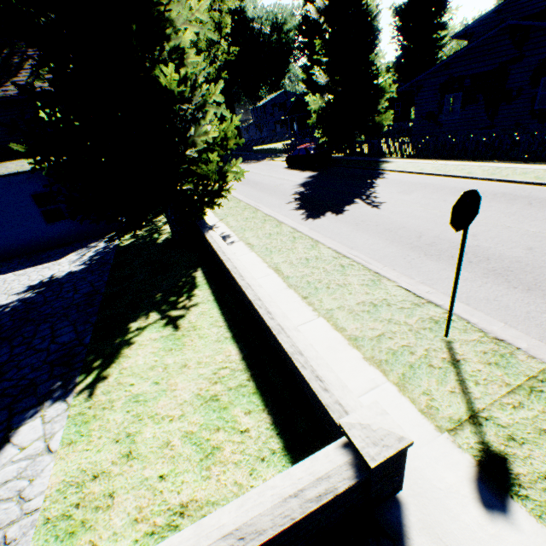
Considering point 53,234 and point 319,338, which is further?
point 53,234

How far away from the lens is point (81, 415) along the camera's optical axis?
14.1 feet

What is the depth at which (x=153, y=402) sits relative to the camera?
14.1ft

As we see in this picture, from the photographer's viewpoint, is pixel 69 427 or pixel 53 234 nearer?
pixel 69 427

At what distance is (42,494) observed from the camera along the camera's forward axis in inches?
132

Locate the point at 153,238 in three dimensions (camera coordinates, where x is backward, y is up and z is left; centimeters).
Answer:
(-1202, 152, 528)

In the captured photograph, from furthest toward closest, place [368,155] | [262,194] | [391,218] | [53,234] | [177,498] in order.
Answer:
[368,155]
[262,194]
[53,234]
[391,218]
[177,498]

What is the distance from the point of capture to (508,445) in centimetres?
294

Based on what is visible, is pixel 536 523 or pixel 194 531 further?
pixel 536 523

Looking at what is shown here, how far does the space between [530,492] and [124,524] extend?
409 centimetres

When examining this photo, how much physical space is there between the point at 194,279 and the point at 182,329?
2.28 meters

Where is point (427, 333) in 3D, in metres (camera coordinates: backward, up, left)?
(-4.52, -1.00, -2.56)

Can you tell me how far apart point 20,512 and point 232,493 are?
254 cm

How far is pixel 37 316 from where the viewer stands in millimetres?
7352

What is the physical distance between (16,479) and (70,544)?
4.60 ft

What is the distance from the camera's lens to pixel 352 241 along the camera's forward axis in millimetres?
8438

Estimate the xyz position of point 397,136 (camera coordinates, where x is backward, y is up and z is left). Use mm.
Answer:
(-31344, 15721, -14252)

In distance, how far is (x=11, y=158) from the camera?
13984 mm

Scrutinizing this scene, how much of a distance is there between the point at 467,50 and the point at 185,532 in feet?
85.2

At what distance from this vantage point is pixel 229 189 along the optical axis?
9844 mm

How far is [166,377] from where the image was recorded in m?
4.71

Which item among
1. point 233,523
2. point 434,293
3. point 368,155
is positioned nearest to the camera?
point 233,523

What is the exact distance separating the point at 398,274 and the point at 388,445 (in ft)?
15.8
